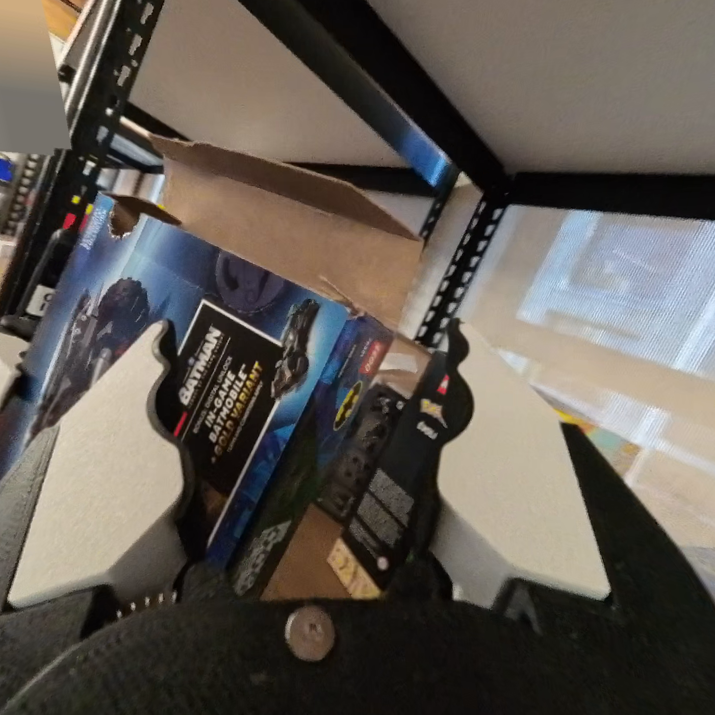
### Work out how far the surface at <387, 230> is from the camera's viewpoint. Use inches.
approximately 7.2 in

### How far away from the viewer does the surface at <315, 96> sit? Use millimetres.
approximately 746 mm

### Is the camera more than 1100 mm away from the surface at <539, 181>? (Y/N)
N

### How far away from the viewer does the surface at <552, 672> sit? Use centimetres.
approximately 5.0 cm

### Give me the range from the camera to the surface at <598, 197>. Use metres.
approximately 0.632 m

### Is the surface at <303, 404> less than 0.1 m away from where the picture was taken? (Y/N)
N

